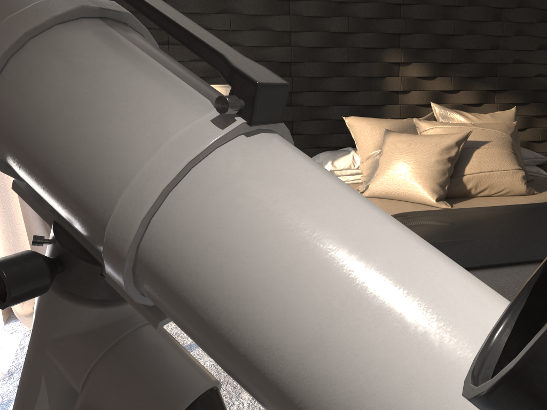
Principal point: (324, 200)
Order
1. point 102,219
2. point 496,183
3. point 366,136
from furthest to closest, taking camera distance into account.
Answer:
point 366,136, point 496,183, point 102,219

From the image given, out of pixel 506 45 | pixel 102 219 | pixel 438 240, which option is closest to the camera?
pixel 102 219

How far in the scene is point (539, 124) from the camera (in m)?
3.79

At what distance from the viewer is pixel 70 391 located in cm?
29

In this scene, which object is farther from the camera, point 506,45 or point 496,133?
point 506,45

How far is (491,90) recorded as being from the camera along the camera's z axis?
3.63m

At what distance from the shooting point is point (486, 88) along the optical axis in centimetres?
359

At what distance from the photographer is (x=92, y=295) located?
25cm

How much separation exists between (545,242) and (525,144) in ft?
7.11

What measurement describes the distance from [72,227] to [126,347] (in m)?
0.07

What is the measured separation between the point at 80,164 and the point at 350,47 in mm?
3312

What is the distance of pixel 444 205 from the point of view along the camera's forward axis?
2.38 m

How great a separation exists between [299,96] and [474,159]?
1340 millimetres

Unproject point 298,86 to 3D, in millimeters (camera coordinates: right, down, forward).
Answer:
(-185, -788, 3260)

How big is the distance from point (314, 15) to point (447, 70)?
1080 millimetres

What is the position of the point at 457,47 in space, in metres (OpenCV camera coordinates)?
(0.98, -1.13, 3.49)

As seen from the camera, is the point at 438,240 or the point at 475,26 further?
the point at 475,26

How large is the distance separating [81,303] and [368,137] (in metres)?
2.68

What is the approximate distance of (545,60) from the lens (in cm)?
363

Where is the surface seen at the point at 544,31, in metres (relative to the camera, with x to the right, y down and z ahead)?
(1.67, -1.29, 3.58)

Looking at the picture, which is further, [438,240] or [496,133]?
[496,133]

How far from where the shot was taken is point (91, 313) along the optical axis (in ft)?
0.85

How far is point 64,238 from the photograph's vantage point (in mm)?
249
